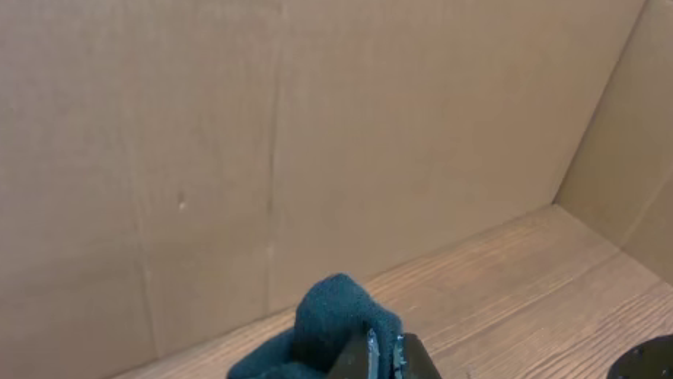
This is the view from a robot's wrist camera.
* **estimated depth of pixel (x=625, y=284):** 809 mm
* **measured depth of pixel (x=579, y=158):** 926 mm
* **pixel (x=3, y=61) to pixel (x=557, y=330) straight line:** 745 mm
